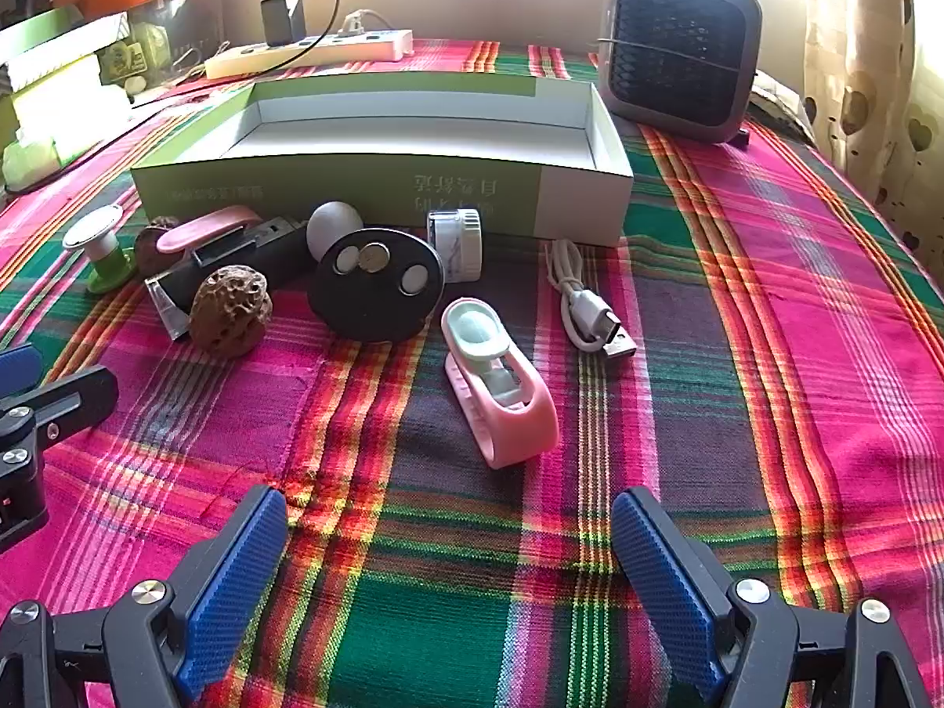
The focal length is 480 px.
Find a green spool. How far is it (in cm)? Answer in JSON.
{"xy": [100, 248], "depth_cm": 17.7}
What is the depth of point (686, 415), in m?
0.140
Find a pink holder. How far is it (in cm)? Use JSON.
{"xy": [500, 381], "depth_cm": 12.5}
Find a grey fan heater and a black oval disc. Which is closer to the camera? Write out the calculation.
Grey fan heater: pixel (684, 48), depth ≈ 25.2 cm
Black oval disc: pixel (374, 291), depth ≈ 15.7 cm
Comparison: 15.7 < 25.2
Closer to the camera: black oval disc
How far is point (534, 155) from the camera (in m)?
0.258
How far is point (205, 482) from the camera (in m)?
0.126
